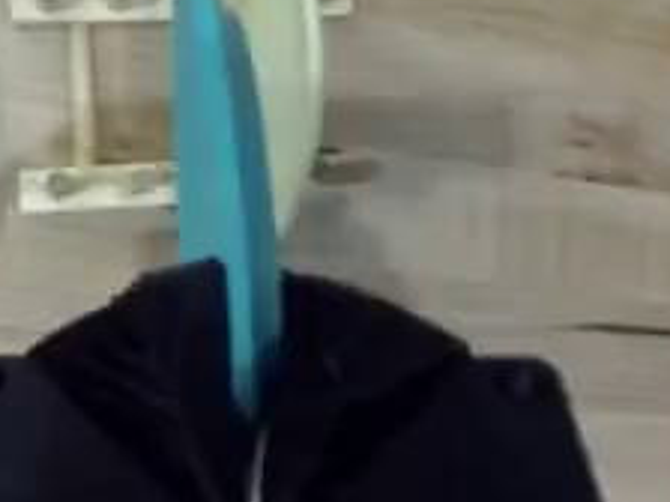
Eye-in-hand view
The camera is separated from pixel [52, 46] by 15.6 in.
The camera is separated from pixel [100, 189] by 15.3 in.
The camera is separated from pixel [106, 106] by 15.8 in.
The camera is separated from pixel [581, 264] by 17.9 in.
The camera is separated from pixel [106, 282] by 16.0 in.
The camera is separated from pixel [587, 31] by 17.7 in.
